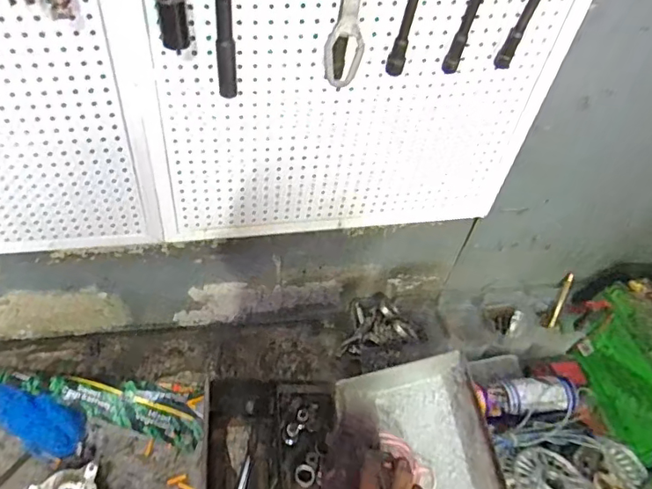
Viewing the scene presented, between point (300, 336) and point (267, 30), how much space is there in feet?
1.915

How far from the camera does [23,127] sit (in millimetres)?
567

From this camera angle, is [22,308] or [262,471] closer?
[262,471]

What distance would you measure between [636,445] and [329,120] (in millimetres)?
882

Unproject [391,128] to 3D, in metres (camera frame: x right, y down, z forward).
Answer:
(0.079, -0.146, 0.676)

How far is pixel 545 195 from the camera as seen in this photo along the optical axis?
0.882 meters

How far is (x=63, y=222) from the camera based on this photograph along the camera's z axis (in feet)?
2.246

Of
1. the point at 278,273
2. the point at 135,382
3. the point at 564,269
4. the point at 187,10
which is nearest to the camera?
the point at 187,10

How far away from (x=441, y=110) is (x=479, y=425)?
40.9 centimetres

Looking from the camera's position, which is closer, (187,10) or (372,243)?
(187,10)

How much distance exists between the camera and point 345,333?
98.7cm

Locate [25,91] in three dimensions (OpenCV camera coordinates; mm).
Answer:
(-321, -163, 536)

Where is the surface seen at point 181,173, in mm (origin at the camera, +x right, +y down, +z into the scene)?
(-187, -91, 661)

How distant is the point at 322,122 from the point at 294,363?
0.470 meters

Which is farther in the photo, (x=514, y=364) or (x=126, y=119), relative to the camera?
(x=514, y=364)

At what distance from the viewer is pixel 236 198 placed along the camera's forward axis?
2.325 feet

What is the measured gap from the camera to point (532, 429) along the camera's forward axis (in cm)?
85.2

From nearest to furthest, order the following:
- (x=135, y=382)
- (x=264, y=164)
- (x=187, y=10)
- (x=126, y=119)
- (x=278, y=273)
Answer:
(x=187, y=10)
(x=126, y=119)
(x=264, y=164)
(x=135, y=382)
(x=278, y=273)

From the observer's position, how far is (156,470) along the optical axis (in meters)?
0.779

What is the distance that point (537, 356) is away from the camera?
3.534 feet

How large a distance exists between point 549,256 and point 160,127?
2.509 feet

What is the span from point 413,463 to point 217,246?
44.0 centimetres

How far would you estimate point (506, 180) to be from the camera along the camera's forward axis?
2.699 ft
